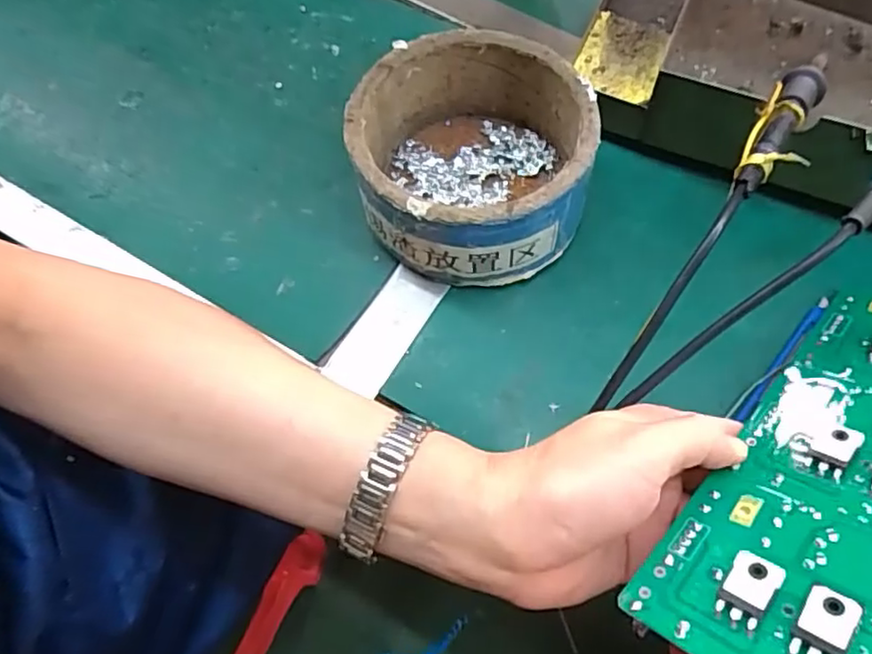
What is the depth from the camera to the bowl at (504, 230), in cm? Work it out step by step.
Edge pixels: (343, 138), (600, 138)
True size across the view ≈ 13.7 cm
Apparent size = 600 - 343 = 257 px
Focal length ≈ 640 px
Depth = focal length · true size / apparent size = 640 · 13.7 / 257 = 34.1 cm
